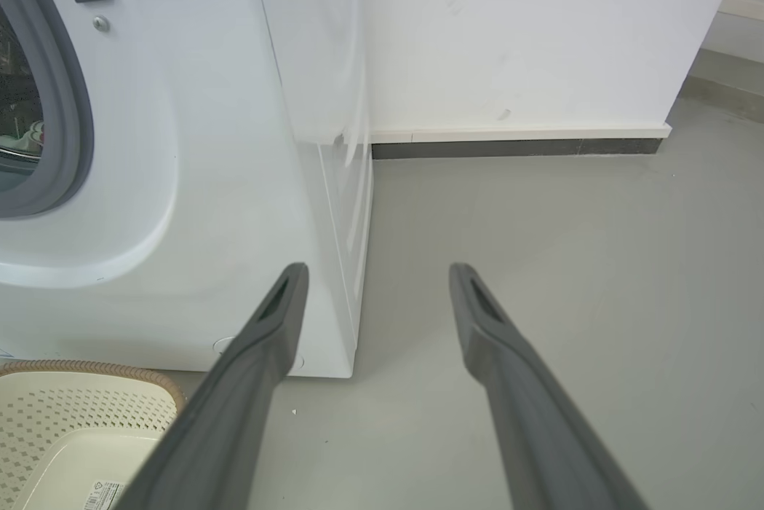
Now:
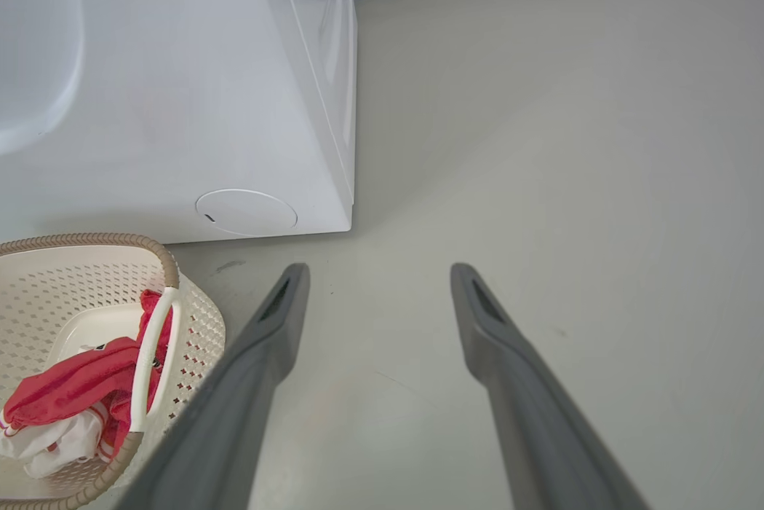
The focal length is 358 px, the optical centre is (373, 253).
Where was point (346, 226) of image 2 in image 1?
[347, 373]
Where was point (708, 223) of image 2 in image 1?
[680, 401]
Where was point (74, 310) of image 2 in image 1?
[69, 427]
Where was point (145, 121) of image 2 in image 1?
[200, 283]
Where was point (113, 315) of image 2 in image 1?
[105, 438]
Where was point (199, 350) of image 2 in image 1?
hidden
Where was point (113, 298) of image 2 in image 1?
[112, 421]
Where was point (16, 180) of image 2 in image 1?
[62, 306]
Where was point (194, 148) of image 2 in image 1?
[233, 305]
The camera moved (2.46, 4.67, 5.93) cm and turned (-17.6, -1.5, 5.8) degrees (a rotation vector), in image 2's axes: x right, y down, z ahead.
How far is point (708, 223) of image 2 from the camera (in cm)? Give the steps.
Match in image 1: (680, 401)
Lens distortion: too large to triangulate
Depth by eye ≈ 41.8 cm
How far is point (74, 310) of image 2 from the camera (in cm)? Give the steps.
Match in image 1: (69, 427)
Lens distortion: too large to triangulate
Depth by eye ≈ 47.4 cm
